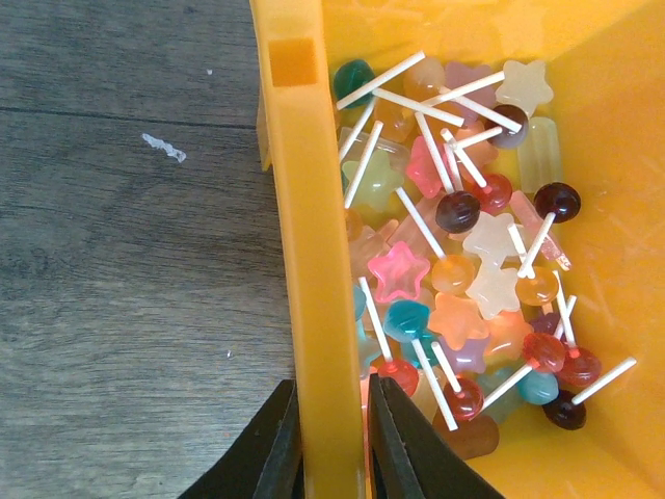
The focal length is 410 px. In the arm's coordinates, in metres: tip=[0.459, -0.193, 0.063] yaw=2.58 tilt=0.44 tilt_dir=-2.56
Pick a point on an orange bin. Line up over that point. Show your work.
Orange bin: pixel (601, 47)
Going straight down, the gripper lands at: (339, 401)
Gap right in the picture: about 0.089 m
Gap up in the picture: about 0.097 m
Picture right, in the arm's axes = (cos(yaw), sin(yaw)) = (cos(2.58), sin(2.58)) = (-0.846, 0.533)
Picture up, in the arm's axes = (-sin(yaw), cos(yaw)) = (-0.533, -0.846)
Move = gap right * picture right + gap up * picture up = 0.089 * (-0.846, 0.533) + 0.097 * (-0.533, -0.846) = (-0.127, -0.035) m
New position = tip + move = (0.459, -0.193) + (-0.127, -0.035) = (0.332, -0.228) m
Distance to move = sqrt((-0.127)^2 + (-0.035)^2) = 0.132 m
Lined up before the move (within 0.02 m)? 0.132 >= 0.02, so no
